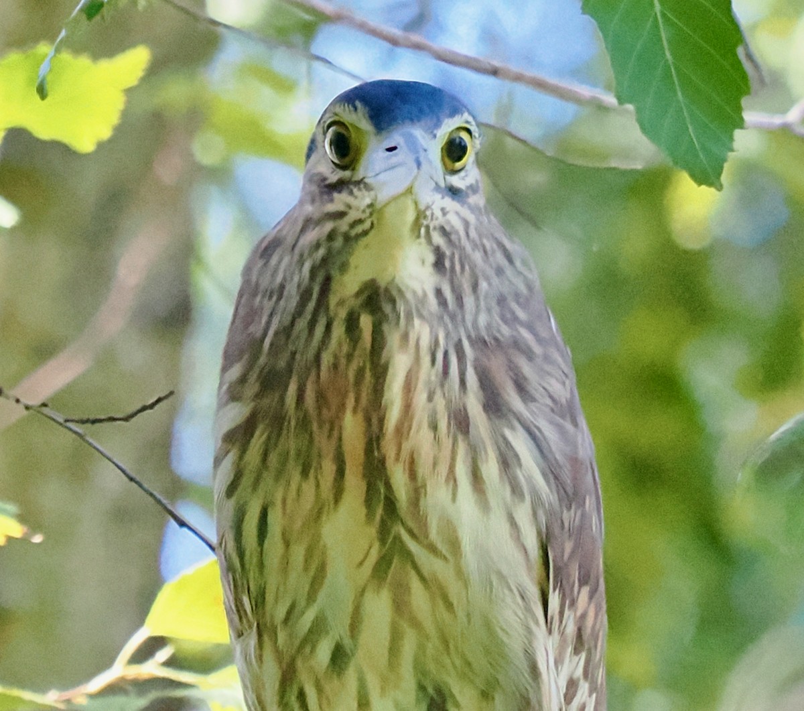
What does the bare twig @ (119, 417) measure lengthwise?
The estimate for the length of the bare twig @ (119, 417) is 1.3 inches.

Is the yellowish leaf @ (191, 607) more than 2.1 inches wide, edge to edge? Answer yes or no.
no

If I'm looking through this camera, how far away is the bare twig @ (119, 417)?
The depth of the bare twig @ (119, 417) is 15.4 inches.

